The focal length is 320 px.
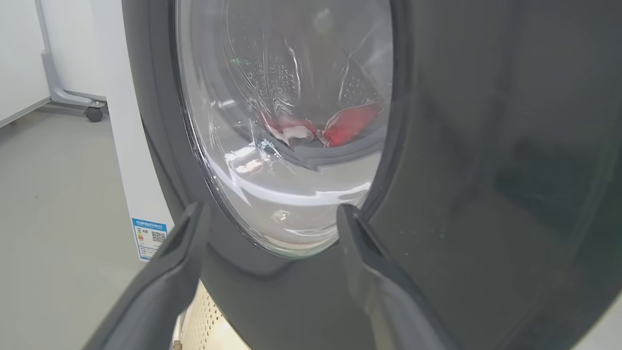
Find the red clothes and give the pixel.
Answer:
(350,123)

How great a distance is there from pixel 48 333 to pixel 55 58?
938 millimetres

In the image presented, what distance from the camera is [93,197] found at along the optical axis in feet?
2.461

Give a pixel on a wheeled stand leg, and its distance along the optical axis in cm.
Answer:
[85, 109], 106.7 cm

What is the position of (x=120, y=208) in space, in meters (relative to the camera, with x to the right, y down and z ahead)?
(-0.463, 0.083, 0.732)

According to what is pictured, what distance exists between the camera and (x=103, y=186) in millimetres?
794

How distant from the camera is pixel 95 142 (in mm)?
958

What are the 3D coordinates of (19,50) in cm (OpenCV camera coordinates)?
(-86.5, -37.4, 85.0)

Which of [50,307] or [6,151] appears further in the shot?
[6,151]

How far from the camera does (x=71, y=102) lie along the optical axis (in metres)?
1.055

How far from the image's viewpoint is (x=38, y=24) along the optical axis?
90.5 centimetres

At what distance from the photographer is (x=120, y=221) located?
2.296ft

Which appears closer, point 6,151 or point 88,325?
point 88,325

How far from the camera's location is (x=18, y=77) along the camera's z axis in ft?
2.822

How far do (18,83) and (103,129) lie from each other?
27.0 centimetres

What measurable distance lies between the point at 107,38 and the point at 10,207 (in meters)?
0.594

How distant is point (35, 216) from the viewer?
665 mm

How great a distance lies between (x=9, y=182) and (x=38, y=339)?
20.66 inches

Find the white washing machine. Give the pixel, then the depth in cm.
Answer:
[121, 94], 41.9 cm
